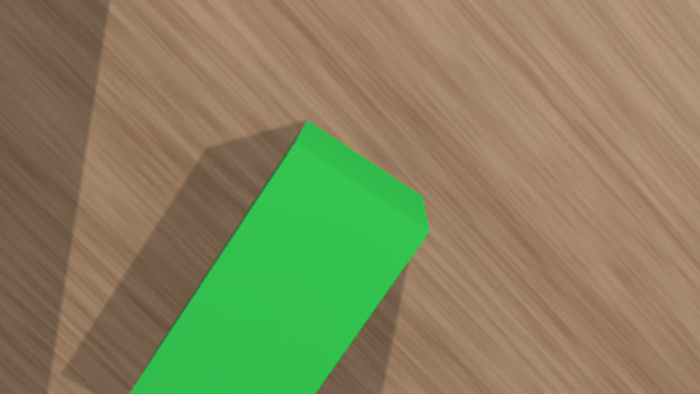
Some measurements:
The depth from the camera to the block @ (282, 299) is 185 mm.
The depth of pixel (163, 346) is 188 mm.
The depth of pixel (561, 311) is 217 mm.
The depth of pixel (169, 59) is 207 mm.
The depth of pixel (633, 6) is 202 mm.
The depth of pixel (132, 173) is 213 mm.
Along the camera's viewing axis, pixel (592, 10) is 202 mm out.
